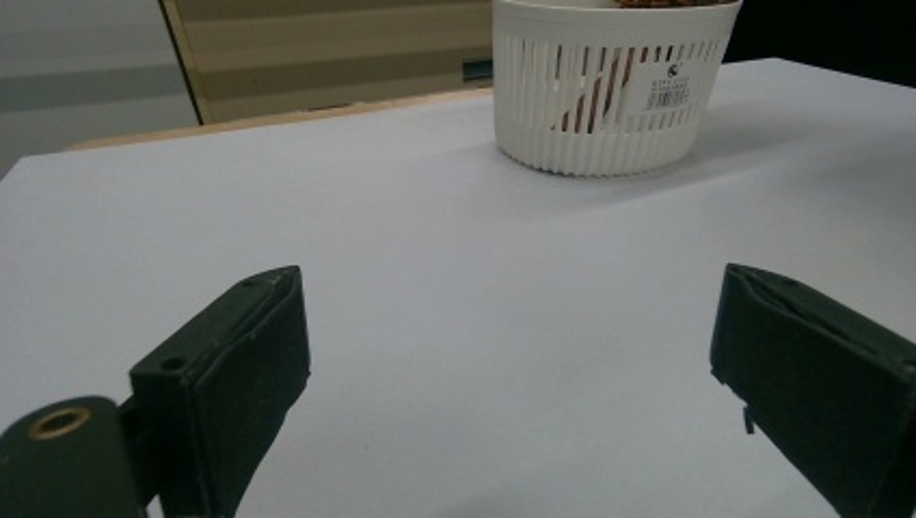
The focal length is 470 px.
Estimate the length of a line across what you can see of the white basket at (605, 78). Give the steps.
True size ≈ 13.8 cm
Edge pixels: (495, 87), (711, 87)
Size in the image = 711 − 495 = 216 px
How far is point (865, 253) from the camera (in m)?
0.236
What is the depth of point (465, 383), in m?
0.171
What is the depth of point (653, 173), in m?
0.317
